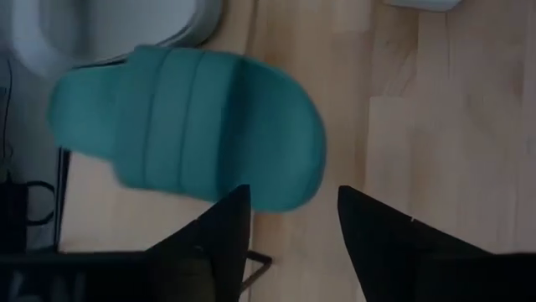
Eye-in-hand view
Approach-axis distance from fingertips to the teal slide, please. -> 6.4 centimeters.
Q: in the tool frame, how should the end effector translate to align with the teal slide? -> Left 5.3 centimeters; up 1.8 centimeters.
